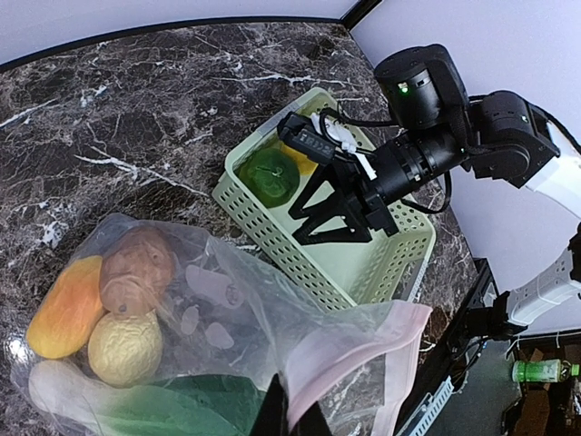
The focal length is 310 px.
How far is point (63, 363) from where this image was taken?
0.197 m

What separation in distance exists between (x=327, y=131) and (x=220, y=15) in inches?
15.47

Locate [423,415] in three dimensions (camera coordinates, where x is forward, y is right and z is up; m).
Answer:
(0.455, 0.260, -0.361)

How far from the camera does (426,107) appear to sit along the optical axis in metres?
0.237

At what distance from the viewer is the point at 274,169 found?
0.366 meters

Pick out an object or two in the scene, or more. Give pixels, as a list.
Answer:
- green bok choy [191,403]

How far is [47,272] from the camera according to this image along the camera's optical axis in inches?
10.12

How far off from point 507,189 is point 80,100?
835 mm

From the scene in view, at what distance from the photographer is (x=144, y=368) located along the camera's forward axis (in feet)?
0.725

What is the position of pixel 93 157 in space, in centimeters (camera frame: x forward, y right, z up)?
(31.1, -22.0, 7.1)

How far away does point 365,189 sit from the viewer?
27.3 centimetres

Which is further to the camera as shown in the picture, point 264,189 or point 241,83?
point 241,83

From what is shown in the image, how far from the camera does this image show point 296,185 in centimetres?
38.1

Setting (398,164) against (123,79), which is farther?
(123,79)

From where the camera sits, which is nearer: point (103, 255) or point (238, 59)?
point (103, 255)

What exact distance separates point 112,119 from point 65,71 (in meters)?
0.107

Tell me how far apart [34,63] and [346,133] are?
41.3cm

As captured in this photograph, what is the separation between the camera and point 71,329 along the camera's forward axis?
0.206 meters
